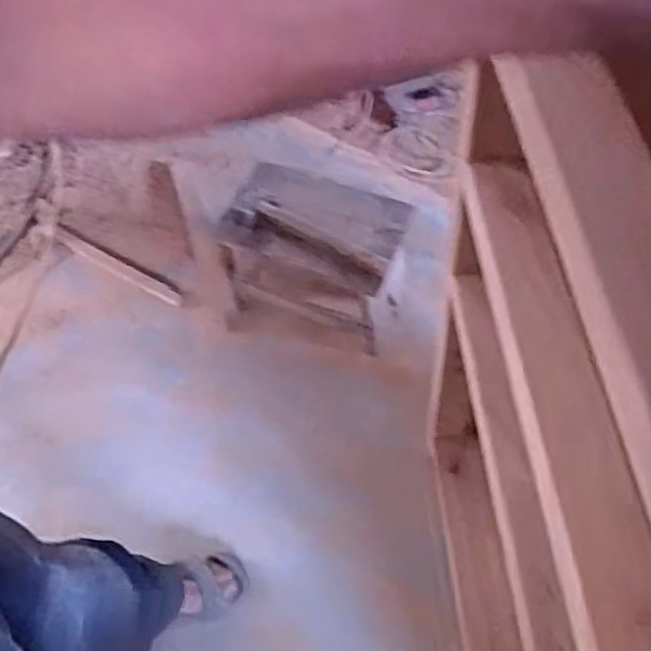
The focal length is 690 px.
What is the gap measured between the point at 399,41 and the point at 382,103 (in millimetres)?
1971

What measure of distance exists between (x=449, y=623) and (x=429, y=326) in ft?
1.905

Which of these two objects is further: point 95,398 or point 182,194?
point 182,194

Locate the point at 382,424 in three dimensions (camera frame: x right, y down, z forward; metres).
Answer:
(0.116, 0.199, 1.425)

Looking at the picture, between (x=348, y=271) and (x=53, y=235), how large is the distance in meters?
0.874

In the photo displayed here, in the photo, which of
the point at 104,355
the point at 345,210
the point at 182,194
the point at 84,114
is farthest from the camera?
the point at 182,194

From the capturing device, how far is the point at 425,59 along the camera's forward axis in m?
0.186

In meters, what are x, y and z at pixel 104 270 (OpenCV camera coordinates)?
(-0.546, -0.138, 1.673)

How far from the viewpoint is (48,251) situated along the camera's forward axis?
1701 mm

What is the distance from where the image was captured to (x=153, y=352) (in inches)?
60.70

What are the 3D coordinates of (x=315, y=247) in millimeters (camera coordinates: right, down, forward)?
(-19, -153, 1330)

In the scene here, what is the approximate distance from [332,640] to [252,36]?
1.261m

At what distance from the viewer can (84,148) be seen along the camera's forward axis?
1.923 m

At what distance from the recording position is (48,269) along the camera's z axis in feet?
5.496

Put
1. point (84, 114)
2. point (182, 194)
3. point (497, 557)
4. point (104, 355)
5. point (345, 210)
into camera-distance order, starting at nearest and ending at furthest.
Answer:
1. point (84, 114)
2. point (497, 557)
3. point (345, 210)
4. point (104, 355)
5. point (182, 194)

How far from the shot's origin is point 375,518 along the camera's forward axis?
1.364 metres

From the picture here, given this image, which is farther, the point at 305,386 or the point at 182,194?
the point at 182,194

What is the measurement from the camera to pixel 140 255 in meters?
1.704

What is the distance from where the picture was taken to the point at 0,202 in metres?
1.810

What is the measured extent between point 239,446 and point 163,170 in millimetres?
803

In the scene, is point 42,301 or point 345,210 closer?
point 345,210

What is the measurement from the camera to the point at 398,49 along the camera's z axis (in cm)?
18.2

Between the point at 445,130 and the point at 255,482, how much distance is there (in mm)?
1235
